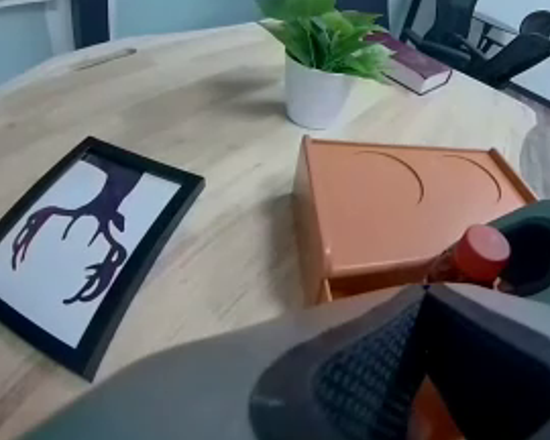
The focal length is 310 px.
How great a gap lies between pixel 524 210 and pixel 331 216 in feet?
0.476

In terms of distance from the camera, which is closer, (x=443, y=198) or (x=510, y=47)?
(x=443, y=198)

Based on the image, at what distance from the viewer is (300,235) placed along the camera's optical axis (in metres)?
0.292

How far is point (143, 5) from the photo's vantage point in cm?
84.2

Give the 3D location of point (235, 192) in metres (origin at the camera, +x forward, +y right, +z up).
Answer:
(0.347, -0.042, 0.028)

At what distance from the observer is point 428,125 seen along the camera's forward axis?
47.4 centimetres

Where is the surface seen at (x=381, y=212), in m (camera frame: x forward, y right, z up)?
(0.250, 0.086, 0.004)

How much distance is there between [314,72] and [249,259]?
0.737 feet

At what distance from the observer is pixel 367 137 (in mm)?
433

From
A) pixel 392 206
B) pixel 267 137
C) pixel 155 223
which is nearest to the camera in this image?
pixel 392 206

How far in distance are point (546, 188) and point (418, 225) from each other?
202.5cm

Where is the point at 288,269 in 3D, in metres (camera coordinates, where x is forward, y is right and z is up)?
(0.292, 0.011, -0.044)

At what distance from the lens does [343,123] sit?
450 mm

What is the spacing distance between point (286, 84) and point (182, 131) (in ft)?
0.481

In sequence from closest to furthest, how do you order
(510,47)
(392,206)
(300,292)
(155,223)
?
(392,206) < (300,292) < (155,223) < (510,47)

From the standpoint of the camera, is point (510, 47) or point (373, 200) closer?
point (373, 200)

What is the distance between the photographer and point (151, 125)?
40.7 centimetres

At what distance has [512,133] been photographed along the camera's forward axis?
0.494 meters

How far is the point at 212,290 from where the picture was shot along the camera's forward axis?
0.279 meters

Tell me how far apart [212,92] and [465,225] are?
402mm

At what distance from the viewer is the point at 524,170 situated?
160.2 centimetres

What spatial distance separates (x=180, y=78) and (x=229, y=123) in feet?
0.470

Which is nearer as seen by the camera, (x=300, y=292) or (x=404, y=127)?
(x=300, y=292)
